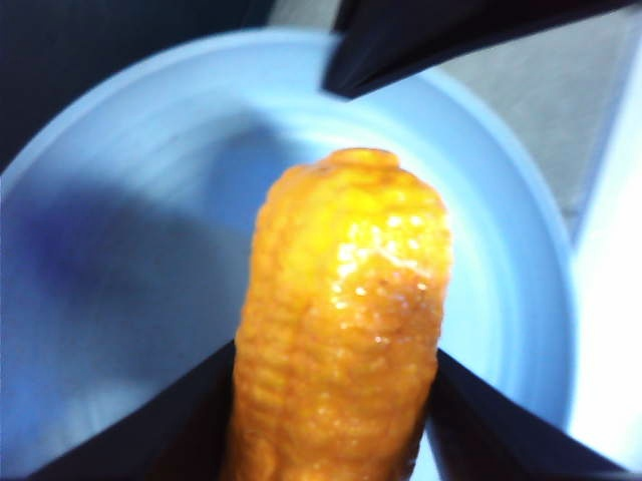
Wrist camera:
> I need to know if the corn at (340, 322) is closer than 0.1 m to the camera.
yes
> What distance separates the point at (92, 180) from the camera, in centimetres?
15.2 cm
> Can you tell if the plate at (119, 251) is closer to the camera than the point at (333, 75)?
no
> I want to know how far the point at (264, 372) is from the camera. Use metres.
0.086 m
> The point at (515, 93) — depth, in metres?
0.271 m
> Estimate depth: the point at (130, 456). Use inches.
2.8 in
